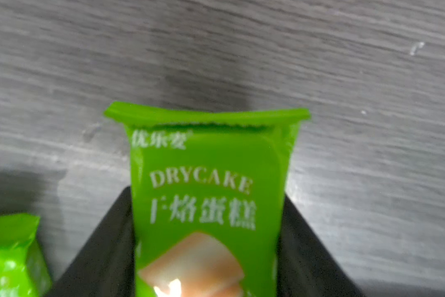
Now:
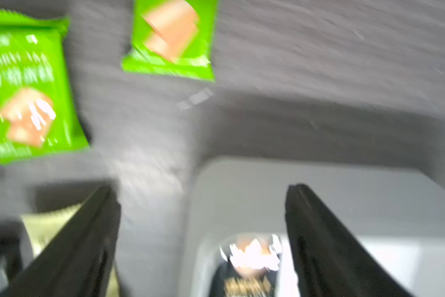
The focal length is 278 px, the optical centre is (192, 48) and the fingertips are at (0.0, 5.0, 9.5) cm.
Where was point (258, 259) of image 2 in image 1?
out of view
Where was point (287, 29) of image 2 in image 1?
[363, 202]
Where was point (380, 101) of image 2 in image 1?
out of view
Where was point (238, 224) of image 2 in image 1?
out of view
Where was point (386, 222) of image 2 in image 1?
out of view
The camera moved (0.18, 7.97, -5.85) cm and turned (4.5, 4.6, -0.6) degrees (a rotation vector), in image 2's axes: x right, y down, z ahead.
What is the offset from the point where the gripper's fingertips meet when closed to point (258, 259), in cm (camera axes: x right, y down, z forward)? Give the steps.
Match in image 1: out of view, so can't triangulate
Depth: about 16.0 cm
Right of the camera: about 3.8 cm
Down from the camera: about 11.4 cm
From the fingertips = (right, down, depth) - fingertips = (3.8, 11.4, 16.0) - (0.0, 5.0, 9.5) = (3.8, 6.4, 6.5) cm
Between the fingers? no
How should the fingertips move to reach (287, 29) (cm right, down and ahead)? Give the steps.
Match in image 1: (363, 202)
Lens distortion: small
With the camera's turn undone = (363, 202) rotated by (-4.5, -4.6, 0.6) degrees = (339, 226)
Disparity in y = 226 - 29 = 197 px
Pixels from centre = 226 - 48 = 178 px
Depth = (focal length * move down - pixels from centre * move ahead) / disparity = (278 * 7.97 - 178 * (-5.85)) / 197 = (2215.66 - (-1041.3)) / 197 = 3256.96 / 197 = 16.5 cm
Right of the camera = (x - centre x) * depth / focal length = (287 - 192) * 16.5 / 278 = 5.6 cm
Down from the camera = (y - centre y) * depth / focal length = (29 - 48) * 16.5 / 278 = -1.1 cm
From the fingertips = (right, down, depth) - fingertips = (5.6, -1.1, 16.5) - (0.0, 5.0, 9.5) = (5.6, -6.1, 7.0) cm
Between the fingers? no
